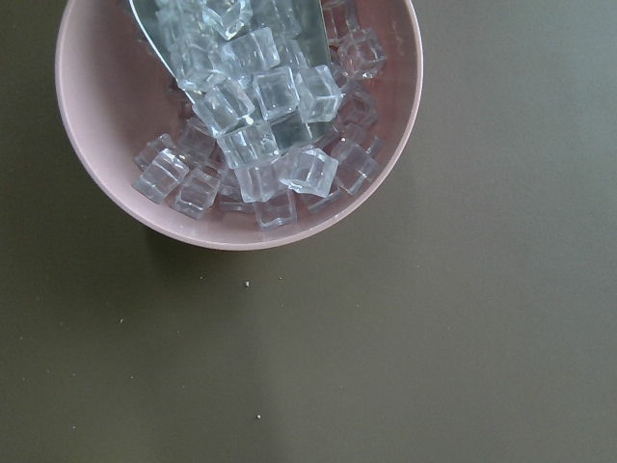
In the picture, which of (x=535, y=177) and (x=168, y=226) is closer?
(x=168, y=226)

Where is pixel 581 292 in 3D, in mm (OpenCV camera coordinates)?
(206, 47, 337)

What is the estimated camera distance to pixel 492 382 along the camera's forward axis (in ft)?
1.102

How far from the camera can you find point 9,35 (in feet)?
1.117

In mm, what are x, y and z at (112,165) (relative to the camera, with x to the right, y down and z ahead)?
(-115, -38, 260)

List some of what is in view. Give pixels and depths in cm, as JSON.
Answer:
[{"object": "metal scoop", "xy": [150, 18], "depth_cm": 24.7}, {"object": "pink bowl", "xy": [108, 125], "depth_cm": 27.3}]

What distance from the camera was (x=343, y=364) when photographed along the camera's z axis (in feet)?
1.103

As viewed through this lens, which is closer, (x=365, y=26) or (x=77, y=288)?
(x=365, y=26)

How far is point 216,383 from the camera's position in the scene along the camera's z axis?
13.24 inches

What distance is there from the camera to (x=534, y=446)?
0.335 m

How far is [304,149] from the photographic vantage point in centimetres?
26.1

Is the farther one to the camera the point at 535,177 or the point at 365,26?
the point at 535,177

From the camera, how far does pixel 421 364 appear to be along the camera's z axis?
336 millimetres

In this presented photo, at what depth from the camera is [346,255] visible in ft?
1.106

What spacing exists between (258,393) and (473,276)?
0.185m

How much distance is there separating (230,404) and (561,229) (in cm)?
28.3

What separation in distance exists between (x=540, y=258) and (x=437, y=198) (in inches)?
3.55

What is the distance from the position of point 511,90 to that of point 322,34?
0.170m
